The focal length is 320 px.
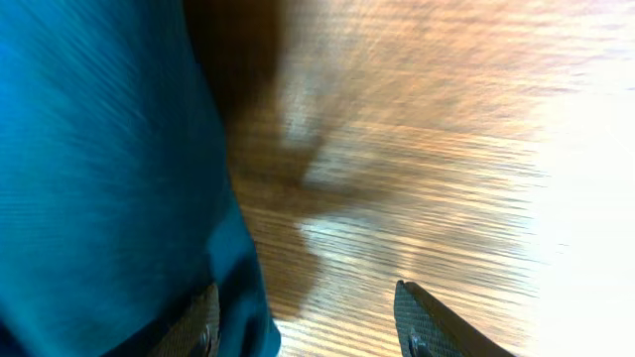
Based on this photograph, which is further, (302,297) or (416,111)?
(302,297)

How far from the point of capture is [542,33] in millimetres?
60

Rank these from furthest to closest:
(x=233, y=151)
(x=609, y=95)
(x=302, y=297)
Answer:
(x=302, y=297)
(x=233, y=151)
(x=609, y=95)

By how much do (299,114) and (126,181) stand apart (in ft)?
0.141

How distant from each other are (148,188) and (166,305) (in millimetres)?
31

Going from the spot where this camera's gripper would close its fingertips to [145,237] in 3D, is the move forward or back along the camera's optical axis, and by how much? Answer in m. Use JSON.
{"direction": "back", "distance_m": 0.021}

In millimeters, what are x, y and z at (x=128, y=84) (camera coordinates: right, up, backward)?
(-36, 18, -61)

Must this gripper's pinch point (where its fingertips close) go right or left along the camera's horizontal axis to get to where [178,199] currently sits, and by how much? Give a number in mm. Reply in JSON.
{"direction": "left", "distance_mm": 33}

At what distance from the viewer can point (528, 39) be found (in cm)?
6.1

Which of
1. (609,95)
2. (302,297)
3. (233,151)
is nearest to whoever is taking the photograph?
(609,95)

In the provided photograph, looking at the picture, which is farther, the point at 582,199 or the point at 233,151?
the point at 233,151

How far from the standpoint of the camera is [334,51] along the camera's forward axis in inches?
2.91

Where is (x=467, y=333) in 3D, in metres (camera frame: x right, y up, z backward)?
(0.030, -0.031, -0.063)

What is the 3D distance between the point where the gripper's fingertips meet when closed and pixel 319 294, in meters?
0.021

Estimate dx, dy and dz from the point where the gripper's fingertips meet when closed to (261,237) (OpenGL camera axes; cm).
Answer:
(-1.8, 1.4, -1.6)

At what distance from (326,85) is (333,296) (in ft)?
0.238

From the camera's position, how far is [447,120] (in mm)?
73

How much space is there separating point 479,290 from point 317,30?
0.083m

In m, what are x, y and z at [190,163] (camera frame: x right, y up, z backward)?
(-0.031, 0.004, -0.079)

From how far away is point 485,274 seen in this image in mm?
88

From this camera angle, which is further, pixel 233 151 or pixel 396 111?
pixel 233 151

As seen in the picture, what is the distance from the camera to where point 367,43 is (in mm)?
71

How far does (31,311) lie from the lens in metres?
0.076

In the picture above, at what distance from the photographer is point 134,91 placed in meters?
0.062

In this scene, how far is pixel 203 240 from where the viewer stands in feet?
0.293

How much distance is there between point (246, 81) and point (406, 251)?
6.5cm

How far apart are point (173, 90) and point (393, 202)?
0.061m
